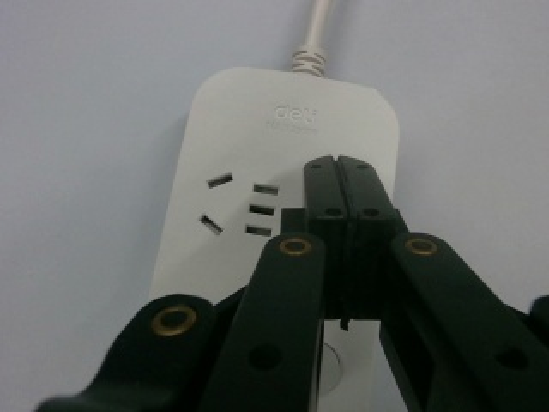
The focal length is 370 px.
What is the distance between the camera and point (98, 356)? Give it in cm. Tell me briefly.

The range from the camera to point (98, 356) is 13.8 cm.

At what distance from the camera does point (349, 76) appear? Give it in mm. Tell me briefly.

The camera sees point (349, 76) at a depth of 153 mm.

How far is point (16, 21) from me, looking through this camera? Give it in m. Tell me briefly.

The estimated depth of point (16, 21) from the camera is 0.166 m.

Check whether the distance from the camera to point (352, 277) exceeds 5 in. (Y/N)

N

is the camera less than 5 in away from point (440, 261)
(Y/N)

Y

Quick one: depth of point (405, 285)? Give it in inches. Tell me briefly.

The camera sees point (405, 285) at a depth of 2.7 in.

